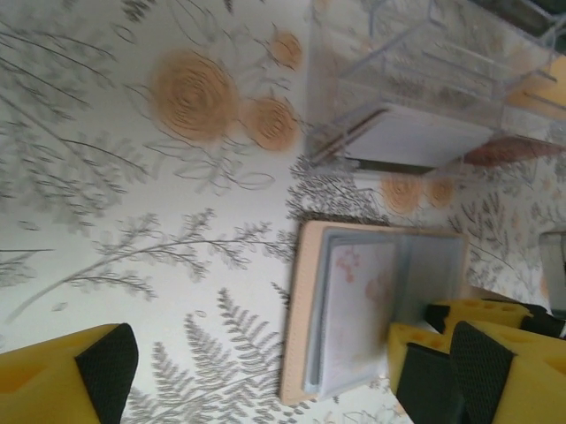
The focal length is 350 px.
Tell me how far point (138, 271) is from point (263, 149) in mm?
83

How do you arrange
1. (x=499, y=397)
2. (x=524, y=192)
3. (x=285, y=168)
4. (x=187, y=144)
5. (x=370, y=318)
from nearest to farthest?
(x=499, y=397) → (x=187, y=144) → (x=285, y=168) → (x=370, y=318) → (x=524, y=192)

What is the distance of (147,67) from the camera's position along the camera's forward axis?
0.14m

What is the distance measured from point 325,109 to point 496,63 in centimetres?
18.3

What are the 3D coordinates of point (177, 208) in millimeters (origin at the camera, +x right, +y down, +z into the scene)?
(-49, -2, 156)

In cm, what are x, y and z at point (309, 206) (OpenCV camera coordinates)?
(1.3, -0.4, 19.4)

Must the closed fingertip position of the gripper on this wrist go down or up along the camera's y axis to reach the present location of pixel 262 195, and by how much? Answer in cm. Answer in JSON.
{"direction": "up", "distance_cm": 4.3}

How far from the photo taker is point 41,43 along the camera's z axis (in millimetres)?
125

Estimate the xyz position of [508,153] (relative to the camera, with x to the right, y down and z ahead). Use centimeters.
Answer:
(15.7, -4.2, 24.0)

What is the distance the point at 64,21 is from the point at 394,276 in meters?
0.21

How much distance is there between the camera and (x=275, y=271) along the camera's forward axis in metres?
0.19

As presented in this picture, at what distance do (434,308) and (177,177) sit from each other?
0.655ft

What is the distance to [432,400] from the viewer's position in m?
0.18

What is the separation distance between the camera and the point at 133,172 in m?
0.14

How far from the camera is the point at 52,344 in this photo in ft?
0.26

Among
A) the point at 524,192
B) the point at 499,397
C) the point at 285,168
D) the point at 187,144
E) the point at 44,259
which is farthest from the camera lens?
the point at 524,192

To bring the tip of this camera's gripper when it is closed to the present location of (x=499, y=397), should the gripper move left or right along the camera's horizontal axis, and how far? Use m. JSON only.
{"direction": "right", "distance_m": 0.044}

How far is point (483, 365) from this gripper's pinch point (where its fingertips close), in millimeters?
46

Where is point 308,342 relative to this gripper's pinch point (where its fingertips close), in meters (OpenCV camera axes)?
(0.011, 0.039, 0.099)

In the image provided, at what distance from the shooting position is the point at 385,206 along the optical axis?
0.23 meters

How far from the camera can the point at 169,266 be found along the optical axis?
6.14 inches

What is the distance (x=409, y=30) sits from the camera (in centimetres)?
22.5

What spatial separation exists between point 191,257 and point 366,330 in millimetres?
120

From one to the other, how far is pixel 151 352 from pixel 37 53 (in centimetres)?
12.9

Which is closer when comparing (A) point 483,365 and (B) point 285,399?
(A) point 483,365

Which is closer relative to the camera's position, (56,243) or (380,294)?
(56,243)

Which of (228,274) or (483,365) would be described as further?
(228,274)
